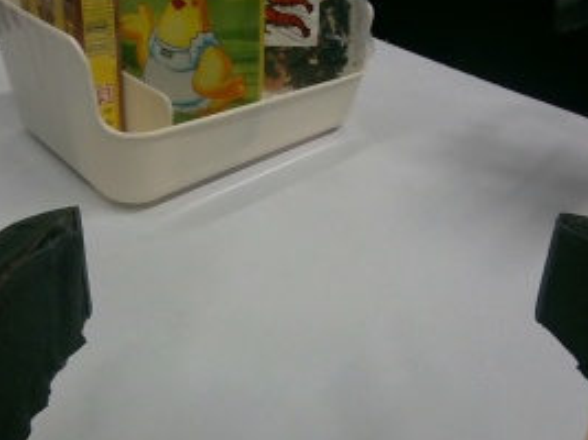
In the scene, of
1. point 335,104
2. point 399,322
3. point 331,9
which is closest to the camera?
point 399,322

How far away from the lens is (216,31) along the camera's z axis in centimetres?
25.4

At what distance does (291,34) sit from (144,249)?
0.18 m

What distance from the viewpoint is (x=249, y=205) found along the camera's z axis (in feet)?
0.93

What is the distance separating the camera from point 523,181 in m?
0.37

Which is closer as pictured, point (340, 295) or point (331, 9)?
point (340, 295)

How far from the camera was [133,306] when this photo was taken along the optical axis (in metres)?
0.21

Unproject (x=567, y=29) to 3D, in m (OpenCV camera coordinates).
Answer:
(0.185, -0.130, 0.331)

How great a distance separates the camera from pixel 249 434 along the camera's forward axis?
174 mm

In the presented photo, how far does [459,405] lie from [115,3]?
24.1cm

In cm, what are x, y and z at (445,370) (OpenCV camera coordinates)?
(6.7, 6.6, 21.5)

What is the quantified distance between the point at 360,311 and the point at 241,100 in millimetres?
138

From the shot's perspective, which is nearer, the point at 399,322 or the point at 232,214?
the point at 399,322

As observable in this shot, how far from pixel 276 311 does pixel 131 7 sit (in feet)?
0.59

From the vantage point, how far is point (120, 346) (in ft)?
0.63

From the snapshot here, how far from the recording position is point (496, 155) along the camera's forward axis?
0.40 metres

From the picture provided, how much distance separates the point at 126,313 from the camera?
0.675 ft

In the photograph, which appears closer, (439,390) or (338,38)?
(439,390)

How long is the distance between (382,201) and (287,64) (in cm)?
11.7

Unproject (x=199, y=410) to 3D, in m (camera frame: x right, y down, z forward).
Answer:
(-0.036, 0.071, 0.177)

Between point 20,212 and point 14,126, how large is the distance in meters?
0.10

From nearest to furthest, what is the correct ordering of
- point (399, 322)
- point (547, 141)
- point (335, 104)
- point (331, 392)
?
point (331, 392), point (399, 322), point (335, 104), point (547, 141)

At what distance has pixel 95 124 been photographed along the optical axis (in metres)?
0.23
